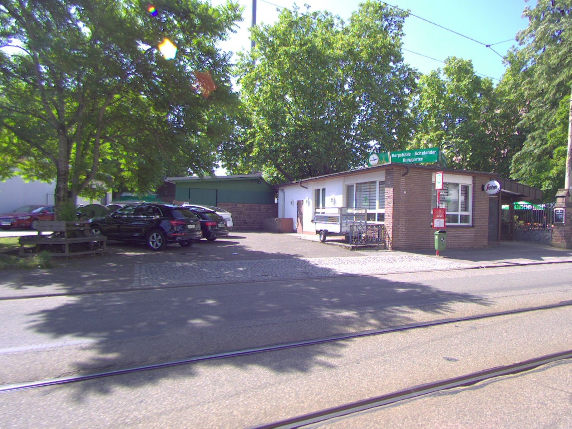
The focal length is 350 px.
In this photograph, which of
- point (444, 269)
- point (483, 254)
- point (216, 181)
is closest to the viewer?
point (444, 269)

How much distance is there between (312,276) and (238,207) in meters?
18.3

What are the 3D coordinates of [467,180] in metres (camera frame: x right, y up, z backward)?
(8.56, 1.53, -16.31)

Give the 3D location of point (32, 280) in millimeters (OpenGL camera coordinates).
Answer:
(-5010, -1261, -7164)

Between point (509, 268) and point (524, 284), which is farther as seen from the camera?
point (509, 268)

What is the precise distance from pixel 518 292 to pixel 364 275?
323 cm

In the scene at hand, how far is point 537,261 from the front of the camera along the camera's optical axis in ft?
38.6

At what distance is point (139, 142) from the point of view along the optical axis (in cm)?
1535

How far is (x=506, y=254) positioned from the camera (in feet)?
43.0

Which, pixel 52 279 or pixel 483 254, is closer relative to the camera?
pixel 52 279

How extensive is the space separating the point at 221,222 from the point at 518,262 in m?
11.7

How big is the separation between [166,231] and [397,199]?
9035mm

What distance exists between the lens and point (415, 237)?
583 inches

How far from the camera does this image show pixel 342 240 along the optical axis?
14.6 metres

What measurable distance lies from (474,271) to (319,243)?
648 centimetres

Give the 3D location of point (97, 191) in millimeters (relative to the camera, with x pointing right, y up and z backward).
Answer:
(-8369, 1004, -16021)

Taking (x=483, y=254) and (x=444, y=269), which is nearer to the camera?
(x=444, y=269)

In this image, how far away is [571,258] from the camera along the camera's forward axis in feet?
42.7

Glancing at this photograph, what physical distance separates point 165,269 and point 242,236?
871 cm

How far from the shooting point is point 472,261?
36.3 feet

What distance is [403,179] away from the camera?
1446cm

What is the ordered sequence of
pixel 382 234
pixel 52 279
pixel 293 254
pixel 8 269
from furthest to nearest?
1. pixel 382 234
2. pixel 293 254
3. pixel 8 269
4. pixel 52 279

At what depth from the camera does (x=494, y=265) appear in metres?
10.8
